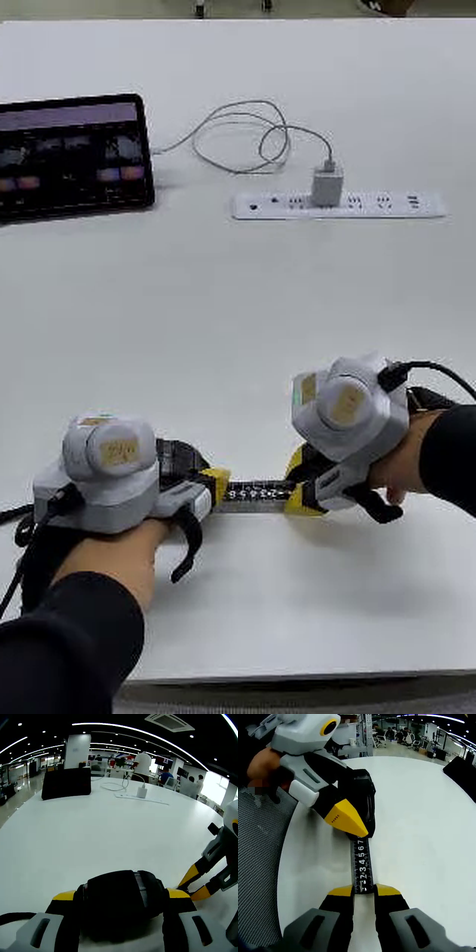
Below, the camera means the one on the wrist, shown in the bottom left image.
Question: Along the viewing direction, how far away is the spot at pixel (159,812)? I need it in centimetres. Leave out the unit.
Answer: 39.6

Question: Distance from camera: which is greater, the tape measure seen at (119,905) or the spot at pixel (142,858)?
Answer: spot at pixel (142,858)

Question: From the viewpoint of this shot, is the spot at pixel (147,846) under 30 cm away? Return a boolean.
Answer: True

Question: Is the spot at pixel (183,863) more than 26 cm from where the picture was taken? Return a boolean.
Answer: False

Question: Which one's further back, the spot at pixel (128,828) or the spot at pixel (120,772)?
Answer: spot at pixel (120,772)

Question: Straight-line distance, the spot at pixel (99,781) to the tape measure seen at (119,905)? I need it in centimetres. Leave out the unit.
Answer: 79.7

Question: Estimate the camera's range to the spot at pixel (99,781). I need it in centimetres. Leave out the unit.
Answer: 71.1

